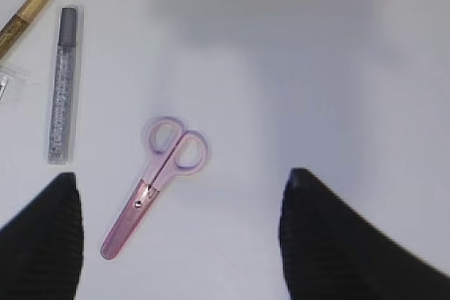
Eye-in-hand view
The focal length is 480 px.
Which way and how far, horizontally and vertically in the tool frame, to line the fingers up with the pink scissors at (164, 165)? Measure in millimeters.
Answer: 7 mm left / 148 mm down
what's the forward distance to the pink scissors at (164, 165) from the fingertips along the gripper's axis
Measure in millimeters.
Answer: 226 mm
